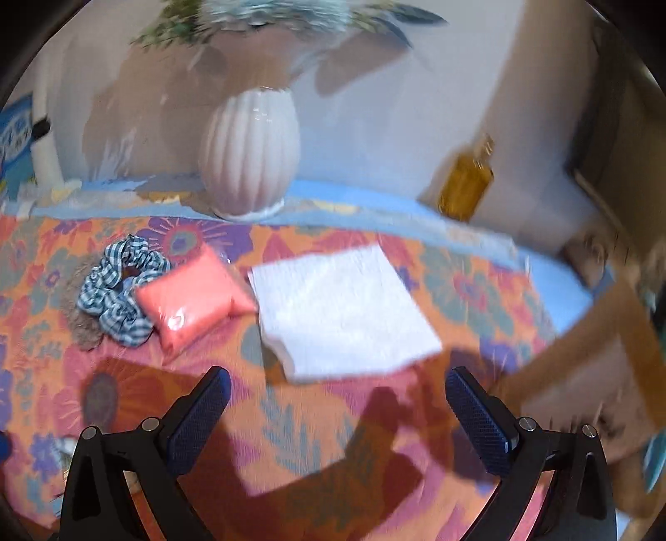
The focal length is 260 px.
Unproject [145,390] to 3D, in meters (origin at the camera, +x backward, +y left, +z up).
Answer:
(-0.100, 0.100, -0.050)

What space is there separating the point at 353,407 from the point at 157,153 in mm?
363

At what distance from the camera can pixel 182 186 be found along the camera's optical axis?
228 millimetres

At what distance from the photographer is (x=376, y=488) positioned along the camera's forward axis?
98mm

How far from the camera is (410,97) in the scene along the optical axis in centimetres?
22.1

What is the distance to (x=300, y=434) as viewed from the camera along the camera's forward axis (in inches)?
4.35

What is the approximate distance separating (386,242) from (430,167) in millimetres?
169

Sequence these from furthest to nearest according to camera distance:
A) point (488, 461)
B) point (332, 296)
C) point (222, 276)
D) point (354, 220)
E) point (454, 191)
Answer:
1. point (454, 191)
2. point (354, 220)
3. point (332, 296)
4. point (222, 276)
5. point (488, 461)

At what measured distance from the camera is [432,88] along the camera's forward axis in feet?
0.684

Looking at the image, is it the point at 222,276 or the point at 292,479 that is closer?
the point at 292,479

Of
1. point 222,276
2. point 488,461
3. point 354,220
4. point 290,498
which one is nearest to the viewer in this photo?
point 488,461

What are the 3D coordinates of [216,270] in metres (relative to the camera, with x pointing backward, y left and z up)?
(-0.128, 0.065, 0.013)

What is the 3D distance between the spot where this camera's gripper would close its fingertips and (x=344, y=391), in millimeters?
16

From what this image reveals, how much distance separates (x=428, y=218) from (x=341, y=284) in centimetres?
17.9

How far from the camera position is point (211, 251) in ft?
0.444

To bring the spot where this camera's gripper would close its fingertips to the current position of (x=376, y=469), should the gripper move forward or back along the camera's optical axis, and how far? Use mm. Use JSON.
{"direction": "back", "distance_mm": 24}

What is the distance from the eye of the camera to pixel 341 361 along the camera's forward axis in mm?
132

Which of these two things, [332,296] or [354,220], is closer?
[332,296]

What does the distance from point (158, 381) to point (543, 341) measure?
1.022 feet

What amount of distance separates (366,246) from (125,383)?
0.197 metres

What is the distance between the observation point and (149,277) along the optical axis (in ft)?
0.389

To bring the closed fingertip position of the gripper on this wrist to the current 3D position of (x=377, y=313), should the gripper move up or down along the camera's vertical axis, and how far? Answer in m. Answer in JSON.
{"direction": "up", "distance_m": 0.025}

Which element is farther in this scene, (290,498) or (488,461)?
(290,498)

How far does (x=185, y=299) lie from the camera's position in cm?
11.1

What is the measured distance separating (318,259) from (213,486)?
0.498ft

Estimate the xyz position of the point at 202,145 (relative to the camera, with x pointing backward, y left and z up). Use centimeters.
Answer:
(-15.6, 10.5, 11.7)

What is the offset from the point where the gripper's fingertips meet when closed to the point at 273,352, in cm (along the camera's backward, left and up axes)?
(-0.6, 3.6, 0.5)
